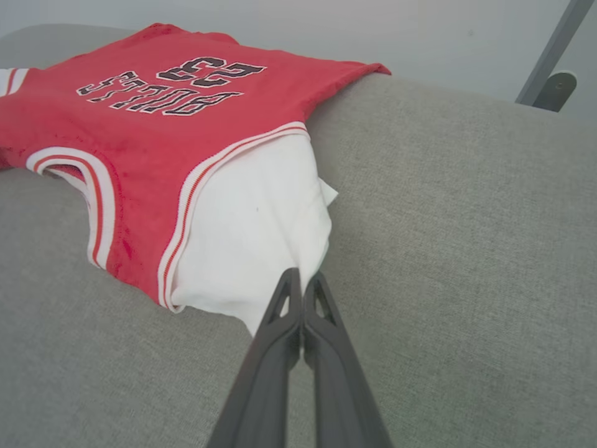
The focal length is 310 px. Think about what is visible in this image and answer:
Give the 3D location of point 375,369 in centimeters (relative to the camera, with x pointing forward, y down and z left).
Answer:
(18.1, 8.6, -4.6)

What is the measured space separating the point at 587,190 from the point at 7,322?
1.489 feet

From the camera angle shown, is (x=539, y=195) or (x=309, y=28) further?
(x=309, y=28)

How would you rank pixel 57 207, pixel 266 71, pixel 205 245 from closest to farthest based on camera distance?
pixel 205 245, pixel 57 207, pixel 266 71

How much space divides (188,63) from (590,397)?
430mm

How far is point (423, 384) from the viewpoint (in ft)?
0.58

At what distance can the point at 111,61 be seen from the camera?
0.35m

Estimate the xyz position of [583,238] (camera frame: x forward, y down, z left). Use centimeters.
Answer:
(21.6, 1.0, -20.5)

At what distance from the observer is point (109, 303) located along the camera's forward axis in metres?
0.21

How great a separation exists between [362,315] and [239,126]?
159mm

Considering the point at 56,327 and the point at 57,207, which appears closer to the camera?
the point at 56,327

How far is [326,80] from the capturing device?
0.30m

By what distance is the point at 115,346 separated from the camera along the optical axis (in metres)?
0.20

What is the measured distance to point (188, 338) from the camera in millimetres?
198

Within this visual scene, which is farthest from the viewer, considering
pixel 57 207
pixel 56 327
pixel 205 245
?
pixel 57 207

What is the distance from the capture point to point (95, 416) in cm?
18.5

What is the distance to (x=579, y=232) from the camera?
218mm

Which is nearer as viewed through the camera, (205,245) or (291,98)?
(205,245)

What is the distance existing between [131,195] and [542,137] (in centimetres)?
34.3

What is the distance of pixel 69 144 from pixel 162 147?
93 millimetres

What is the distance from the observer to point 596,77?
0.46 meters

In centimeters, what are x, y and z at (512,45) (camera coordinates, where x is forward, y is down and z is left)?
(42.0, -25.0, -30.0)

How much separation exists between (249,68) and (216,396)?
299mm
